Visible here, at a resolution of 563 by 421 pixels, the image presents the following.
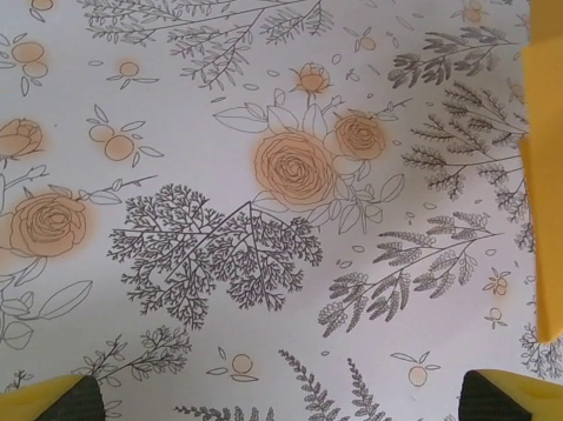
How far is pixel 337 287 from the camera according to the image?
194 millimetres

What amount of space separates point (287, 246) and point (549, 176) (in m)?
0.100

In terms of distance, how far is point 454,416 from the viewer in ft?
0.603

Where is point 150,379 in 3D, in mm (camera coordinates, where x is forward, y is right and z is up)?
(159, -47, -60)

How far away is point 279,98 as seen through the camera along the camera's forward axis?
0.228 metres

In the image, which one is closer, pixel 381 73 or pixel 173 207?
pixel 173 207

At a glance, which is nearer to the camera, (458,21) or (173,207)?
(173,207)

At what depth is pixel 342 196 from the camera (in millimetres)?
214

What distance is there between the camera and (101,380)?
15.4 cm

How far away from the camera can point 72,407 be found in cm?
8.0

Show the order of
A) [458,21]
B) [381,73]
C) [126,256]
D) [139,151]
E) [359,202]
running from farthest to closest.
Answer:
[458,21] > [381,73] > [359,202] > [139,151] > [126,256]

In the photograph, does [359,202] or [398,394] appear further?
[359,202]

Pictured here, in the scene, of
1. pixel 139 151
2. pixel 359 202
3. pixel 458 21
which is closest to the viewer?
pixel 139 151

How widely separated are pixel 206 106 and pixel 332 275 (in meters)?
0.097

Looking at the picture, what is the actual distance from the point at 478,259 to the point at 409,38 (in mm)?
138

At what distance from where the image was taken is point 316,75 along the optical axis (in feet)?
0.792

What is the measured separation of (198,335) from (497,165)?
0.600 ft

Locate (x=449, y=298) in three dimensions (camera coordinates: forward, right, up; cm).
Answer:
(20.7, 7.5, -4.0)

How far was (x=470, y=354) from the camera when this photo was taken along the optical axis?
19.8 cm

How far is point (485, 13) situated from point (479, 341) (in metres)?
0.219

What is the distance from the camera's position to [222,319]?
17.5 centimetres

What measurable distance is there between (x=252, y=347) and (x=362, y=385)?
4.6cm

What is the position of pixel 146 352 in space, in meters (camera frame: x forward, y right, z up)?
(0.162, -0.049, -0.051)
